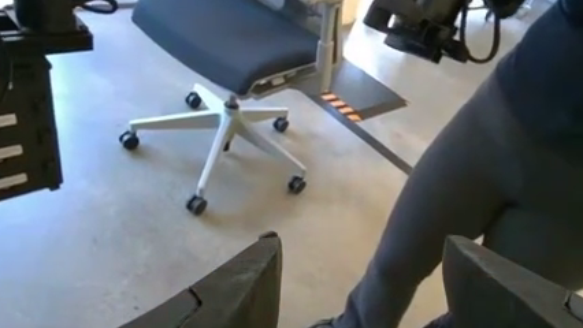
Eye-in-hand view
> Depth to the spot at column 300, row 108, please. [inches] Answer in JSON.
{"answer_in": 82.5}
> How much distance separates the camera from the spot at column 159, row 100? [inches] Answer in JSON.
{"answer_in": 74.3}
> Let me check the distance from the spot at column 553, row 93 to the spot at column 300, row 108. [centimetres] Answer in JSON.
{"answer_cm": 158.0}
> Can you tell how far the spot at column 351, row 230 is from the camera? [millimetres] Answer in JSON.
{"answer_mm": 1558}
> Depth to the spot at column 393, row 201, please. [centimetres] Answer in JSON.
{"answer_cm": 173.1}
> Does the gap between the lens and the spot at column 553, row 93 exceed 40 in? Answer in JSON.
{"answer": false}
